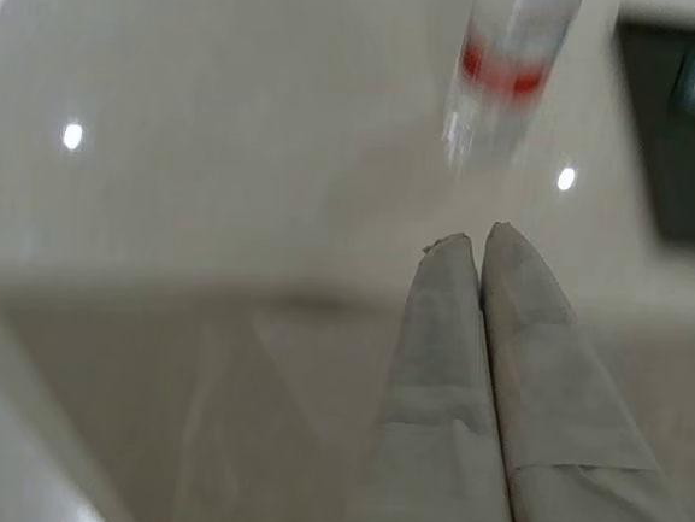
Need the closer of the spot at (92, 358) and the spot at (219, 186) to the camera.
the spot at (219, 186)
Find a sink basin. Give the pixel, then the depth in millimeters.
sink basin not visible
